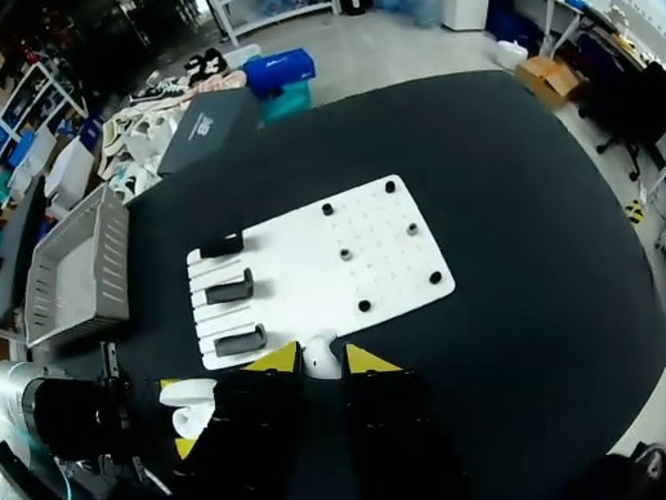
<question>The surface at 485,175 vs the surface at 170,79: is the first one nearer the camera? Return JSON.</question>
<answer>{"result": true}</answer>
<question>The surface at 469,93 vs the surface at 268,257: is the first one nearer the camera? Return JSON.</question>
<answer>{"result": false}</answer>
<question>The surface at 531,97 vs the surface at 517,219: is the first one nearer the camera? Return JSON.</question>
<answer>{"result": false}</answer>
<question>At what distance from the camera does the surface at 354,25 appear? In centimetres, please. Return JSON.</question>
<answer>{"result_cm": 195.2}</answer>
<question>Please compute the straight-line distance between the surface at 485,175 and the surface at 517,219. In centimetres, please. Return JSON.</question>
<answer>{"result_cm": 7.4}</answer>
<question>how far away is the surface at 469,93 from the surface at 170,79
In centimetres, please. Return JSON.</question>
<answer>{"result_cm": 123.5}</answer>
